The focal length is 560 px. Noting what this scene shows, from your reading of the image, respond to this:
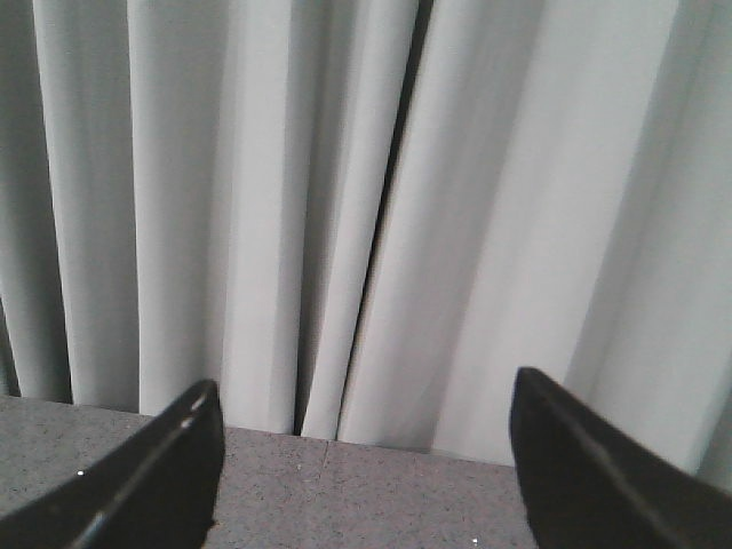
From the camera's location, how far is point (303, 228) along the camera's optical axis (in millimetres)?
586

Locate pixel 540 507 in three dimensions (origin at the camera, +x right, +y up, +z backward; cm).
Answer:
(3.1, -4.3, -10.0)

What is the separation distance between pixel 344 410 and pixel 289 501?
0.391ft

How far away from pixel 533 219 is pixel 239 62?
32.9 cm

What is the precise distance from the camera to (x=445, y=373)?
2.215ft

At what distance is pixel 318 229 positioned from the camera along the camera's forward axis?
59.7cm

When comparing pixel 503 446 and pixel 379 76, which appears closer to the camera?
pixel 379 76

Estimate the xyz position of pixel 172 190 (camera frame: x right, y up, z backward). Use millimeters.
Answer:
(-195, 73, -579)

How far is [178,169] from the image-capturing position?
57.6 centimetres

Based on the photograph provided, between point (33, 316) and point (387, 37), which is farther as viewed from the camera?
point (33, 316)

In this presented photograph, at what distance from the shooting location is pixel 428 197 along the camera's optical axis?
21.57 inches

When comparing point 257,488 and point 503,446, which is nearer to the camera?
point 257,488

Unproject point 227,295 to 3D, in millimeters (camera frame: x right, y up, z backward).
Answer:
(-152, -39, -633)

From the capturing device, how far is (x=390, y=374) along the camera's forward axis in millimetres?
627

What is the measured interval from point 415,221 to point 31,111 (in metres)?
0.41

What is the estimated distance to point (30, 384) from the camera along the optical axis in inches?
26.98

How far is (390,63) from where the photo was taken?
1.657ft

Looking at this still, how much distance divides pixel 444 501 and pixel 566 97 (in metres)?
0.42

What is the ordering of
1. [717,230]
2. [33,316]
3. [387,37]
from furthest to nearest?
1. [33,316]
2. [717,230]
3. [387,37]

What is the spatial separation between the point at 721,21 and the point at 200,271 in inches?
22.39

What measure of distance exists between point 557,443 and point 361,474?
1.857 feet

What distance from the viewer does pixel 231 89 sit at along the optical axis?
1.846 feet

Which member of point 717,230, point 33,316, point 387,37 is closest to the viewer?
point 387,37
